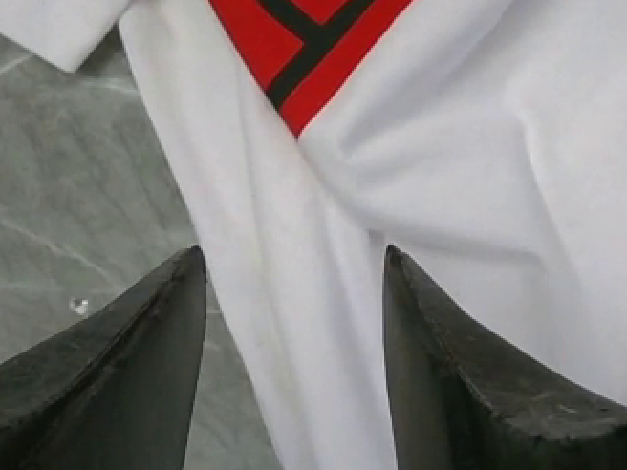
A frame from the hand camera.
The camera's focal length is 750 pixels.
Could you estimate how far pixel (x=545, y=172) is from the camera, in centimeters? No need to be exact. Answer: 25
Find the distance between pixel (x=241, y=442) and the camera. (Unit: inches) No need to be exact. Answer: 11
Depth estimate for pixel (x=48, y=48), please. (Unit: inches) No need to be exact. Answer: 10
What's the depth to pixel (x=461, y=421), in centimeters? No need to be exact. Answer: 7
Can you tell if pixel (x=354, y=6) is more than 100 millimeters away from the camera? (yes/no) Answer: Yes
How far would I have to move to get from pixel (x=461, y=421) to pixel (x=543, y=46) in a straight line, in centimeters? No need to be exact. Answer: 19
